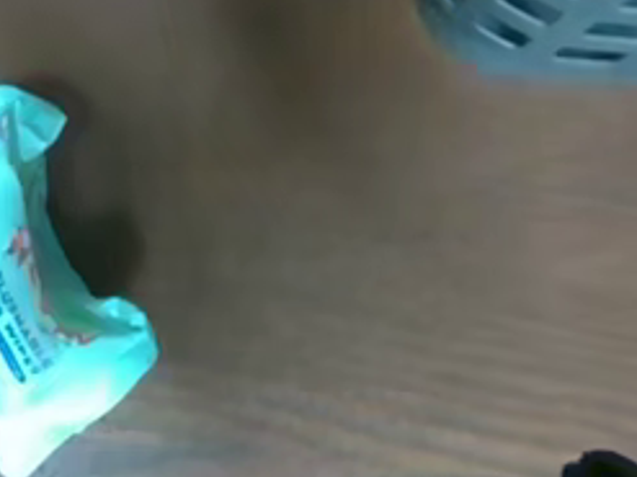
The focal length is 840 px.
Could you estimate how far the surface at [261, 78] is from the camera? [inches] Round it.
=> 13 in
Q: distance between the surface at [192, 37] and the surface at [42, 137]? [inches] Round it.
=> 3 in
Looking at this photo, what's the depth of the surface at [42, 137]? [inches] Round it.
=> 10 in
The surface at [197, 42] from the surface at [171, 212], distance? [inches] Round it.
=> 3 in
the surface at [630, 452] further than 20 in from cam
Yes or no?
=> No
